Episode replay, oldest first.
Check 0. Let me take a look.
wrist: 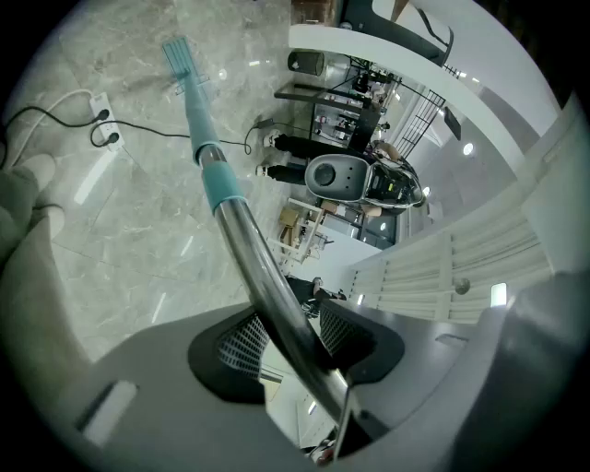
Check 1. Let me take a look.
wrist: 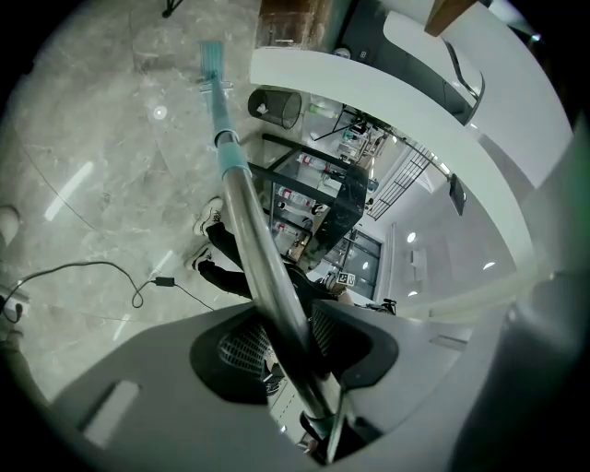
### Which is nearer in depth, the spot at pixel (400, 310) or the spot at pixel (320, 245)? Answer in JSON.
{"value": "spot at pixel (320, 245)"}

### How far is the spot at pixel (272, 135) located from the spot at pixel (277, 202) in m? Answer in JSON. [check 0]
{"value_m": 1.12}

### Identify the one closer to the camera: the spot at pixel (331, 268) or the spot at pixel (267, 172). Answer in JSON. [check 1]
{"value": "spot at pixel (267, 172)"}

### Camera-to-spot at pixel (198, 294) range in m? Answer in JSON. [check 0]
{"value_m": 1.00}

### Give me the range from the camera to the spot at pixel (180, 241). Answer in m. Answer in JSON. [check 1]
{"value_m": 0.72}

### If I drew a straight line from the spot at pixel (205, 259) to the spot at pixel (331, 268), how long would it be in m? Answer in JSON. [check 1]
{"value_m": 5.83}

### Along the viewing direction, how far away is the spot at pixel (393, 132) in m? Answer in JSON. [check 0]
{"value_m": 4.65}

